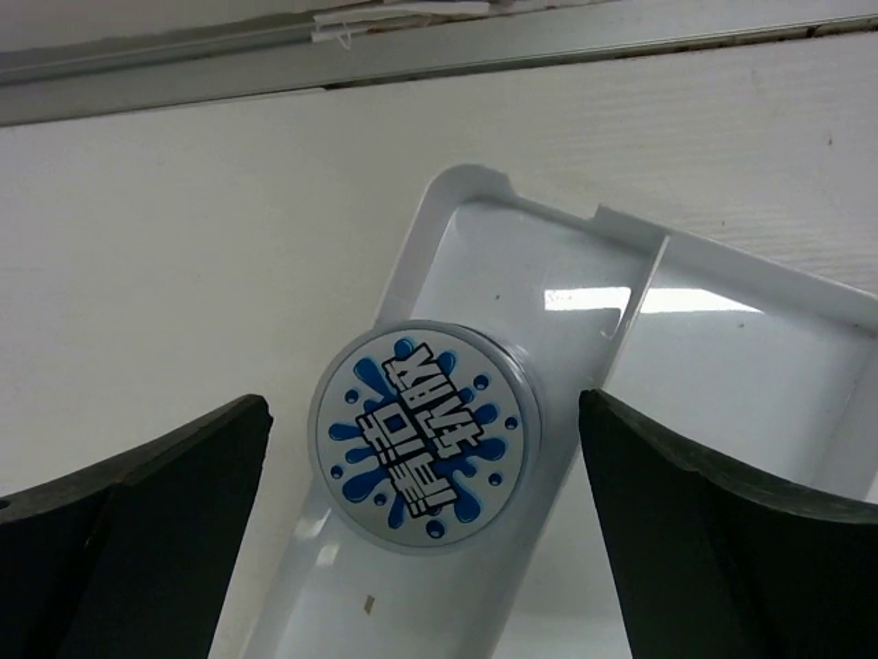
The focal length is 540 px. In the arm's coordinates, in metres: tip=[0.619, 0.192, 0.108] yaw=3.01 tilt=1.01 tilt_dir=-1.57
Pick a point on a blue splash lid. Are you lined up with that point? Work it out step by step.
Blue splash lid: at (424, 456)
Spot straight below the gripper: (422, 403)
Error right in the image ≈ 0.002 m
Error up in the image ≈ -0.014 m
Image right, in the arm's axes = (cos(yaw), sin(yaw)) = (cos(3.01), sin(3.01)) = (-0.991, 0.131)
Image up, in the arm's axes = (-sin(yaw), cos(yaw)) = (-0.131, -0.991)
Move = error right · image right + error up · image up = 0.002 · (-0.991, 0.131) + (-0.014) · (-0.131, -0.991) = (0.000, 0.014) m
New position = tip + move = (0.619, 0.192) + (0.000, 0.014) = (0.619, 0.206) m
Length of the move = √(0.000² + 0.014²) = 0.014 m
Lined up (within 0.02 m)? 0.014 < 0.02, so yes
